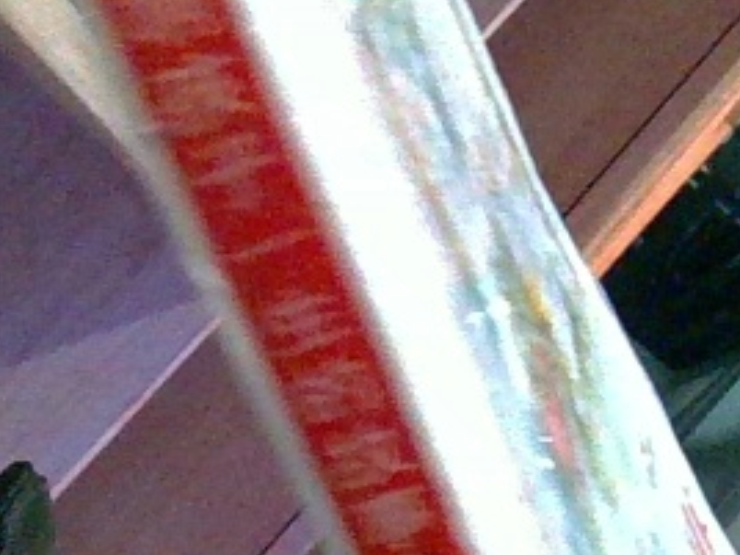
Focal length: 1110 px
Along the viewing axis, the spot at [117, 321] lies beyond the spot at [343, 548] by 0.587 m.
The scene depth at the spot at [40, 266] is 0.678 m.
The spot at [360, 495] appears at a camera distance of 0.084 m.
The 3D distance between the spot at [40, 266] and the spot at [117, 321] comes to 0.060 m.
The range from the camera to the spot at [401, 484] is 0.084 m.
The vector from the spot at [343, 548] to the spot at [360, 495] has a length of 0.004 m.
